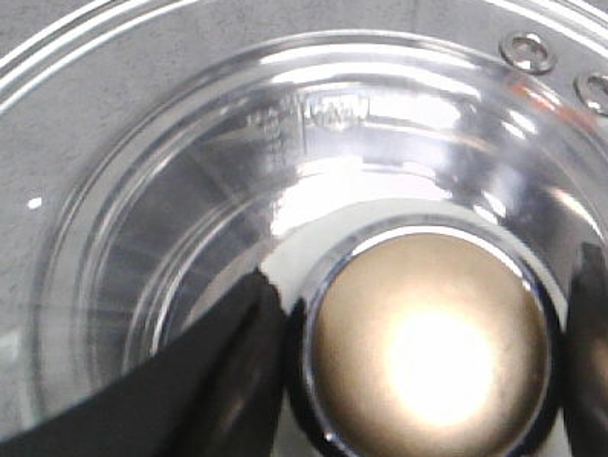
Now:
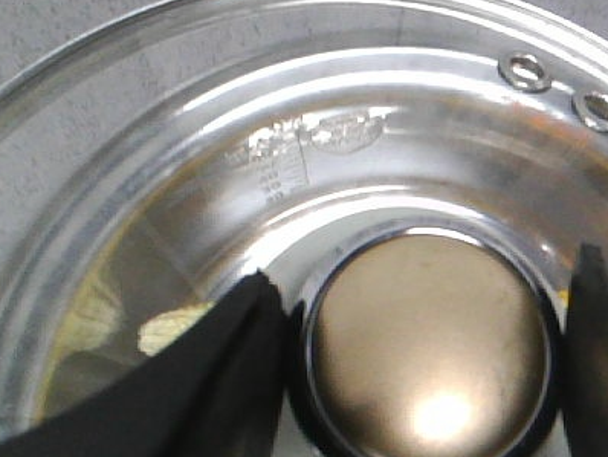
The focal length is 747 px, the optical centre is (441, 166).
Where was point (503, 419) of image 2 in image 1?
moved
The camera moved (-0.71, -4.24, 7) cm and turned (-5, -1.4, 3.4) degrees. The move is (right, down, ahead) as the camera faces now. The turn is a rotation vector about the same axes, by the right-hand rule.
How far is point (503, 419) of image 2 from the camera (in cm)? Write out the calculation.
Match in image 1: it moved, so can't triangulate
Depth by eye ≈ 10.7 cm
